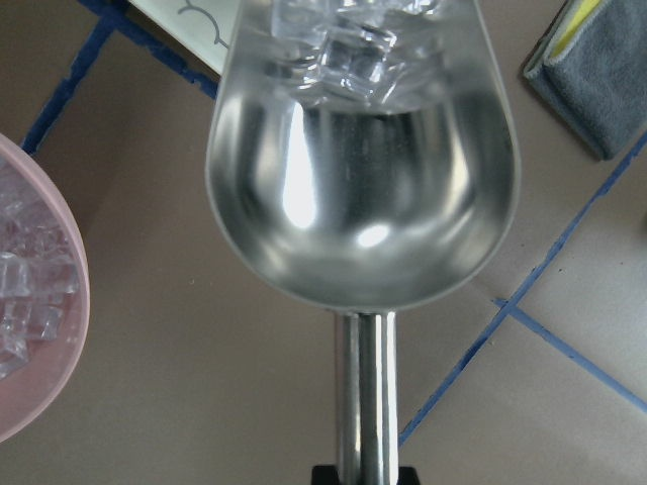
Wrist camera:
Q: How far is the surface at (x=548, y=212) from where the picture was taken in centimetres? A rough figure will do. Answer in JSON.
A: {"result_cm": 42}
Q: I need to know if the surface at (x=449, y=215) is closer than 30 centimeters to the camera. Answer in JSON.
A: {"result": true}
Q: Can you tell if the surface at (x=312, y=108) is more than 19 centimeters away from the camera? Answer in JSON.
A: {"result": false}
